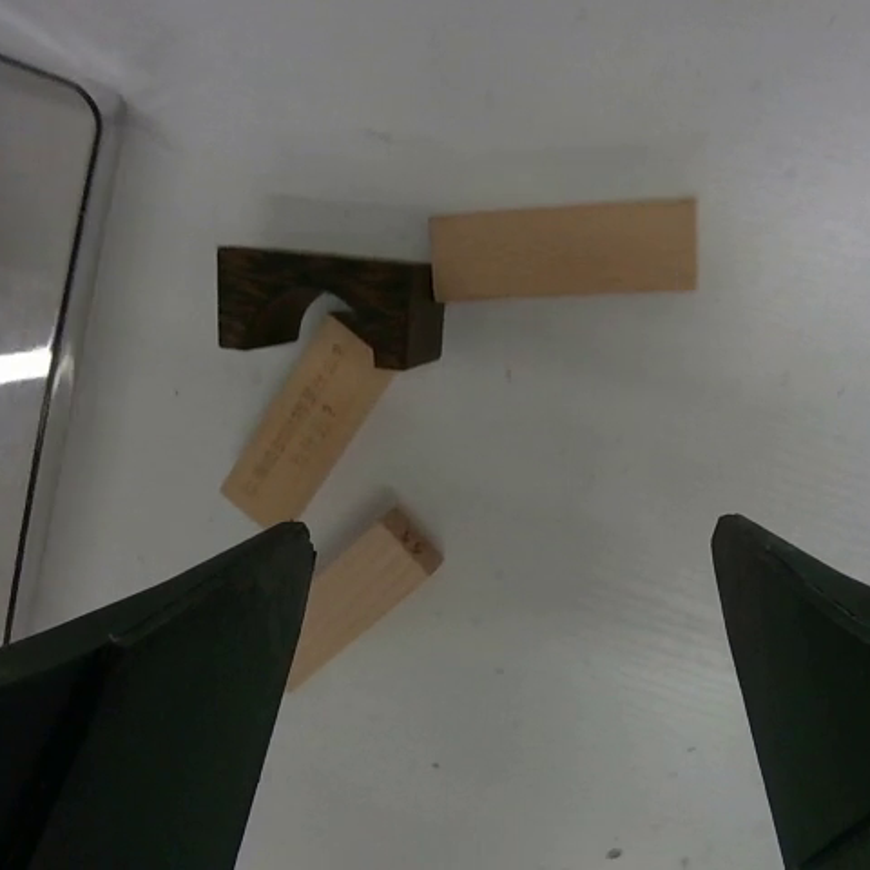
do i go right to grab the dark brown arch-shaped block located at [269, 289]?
no

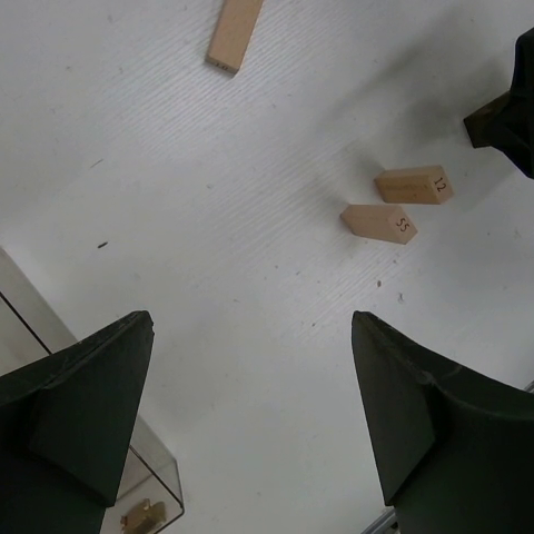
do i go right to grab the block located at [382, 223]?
yes

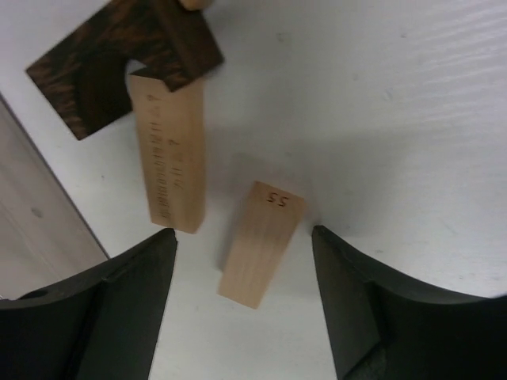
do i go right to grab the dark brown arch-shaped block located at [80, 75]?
no

